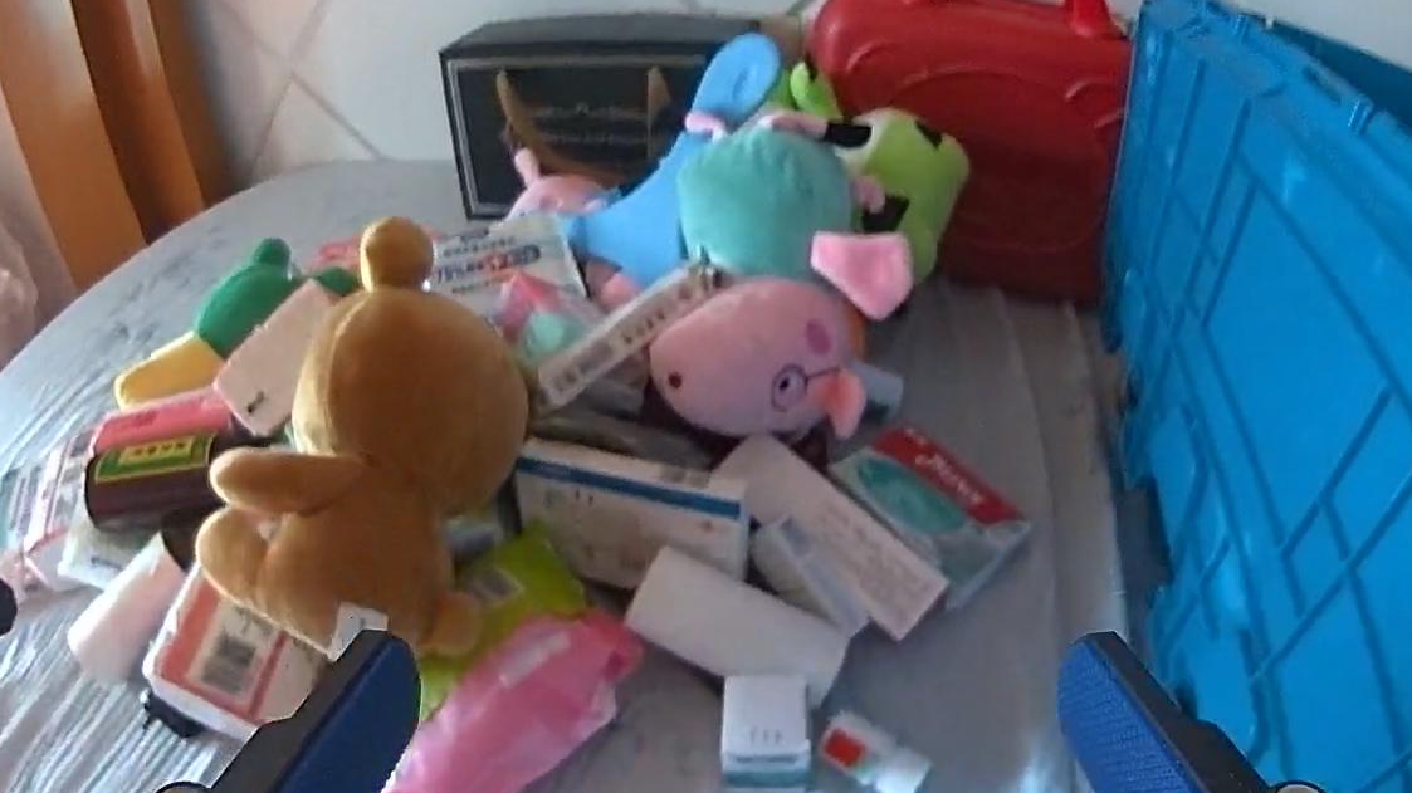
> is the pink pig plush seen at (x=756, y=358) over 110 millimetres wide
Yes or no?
no
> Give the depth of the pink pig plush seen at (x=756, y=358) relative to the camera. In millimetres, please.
The camera is 362 millimetres from the pink pig plush seen at (x=756, y=358).
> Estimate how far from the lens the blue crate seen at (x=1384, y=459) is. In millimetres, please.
It's 146 millimetres away.
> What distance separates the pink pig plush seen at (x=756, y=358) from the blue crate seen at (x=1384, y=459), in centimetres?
About 26.9 centimetres, straight-line.
